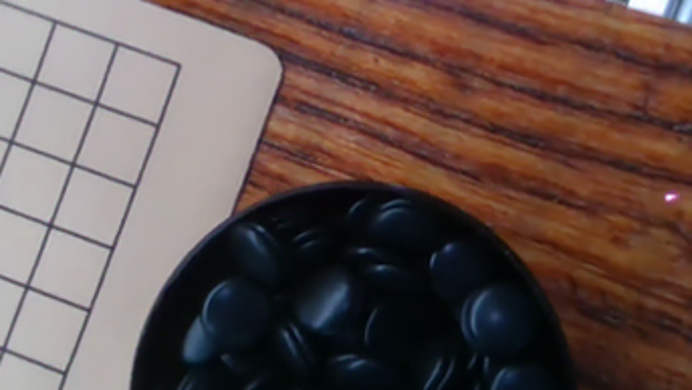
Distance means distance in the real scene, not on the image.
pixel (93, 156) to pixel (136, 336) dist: 64 millimeters.
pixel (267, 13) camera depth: 318 millimeters.
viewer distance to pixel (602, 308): 300 millimeters.
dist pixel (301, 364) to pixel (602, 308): 103 millimeters.
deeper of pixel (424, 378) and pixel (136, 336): Pixel (136, 336).
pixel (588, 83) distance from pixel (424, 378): 114 millimeters.
